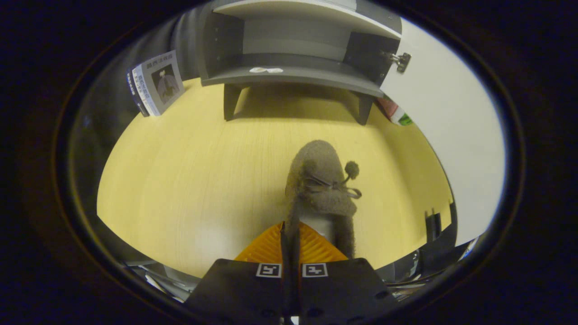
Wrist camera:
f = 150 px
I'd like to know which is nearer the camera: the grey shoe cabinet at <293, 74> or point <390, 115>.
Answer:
Closer: the grey shoe cabinet at <293, 74>
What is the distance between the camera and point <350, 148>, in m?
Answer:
It's 0.285 m away.
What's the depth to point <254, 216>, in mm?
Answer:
Point <254, 216> sits about 194 mm away.
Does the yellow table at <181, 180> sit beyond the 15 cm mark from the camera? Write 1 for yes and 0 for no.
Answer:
1
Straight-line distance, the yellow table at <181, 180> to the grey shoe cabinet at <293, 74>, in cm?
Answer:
About 28.3 cm.
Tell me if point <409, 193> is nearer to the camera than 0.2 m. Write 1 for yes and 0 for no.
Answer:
0
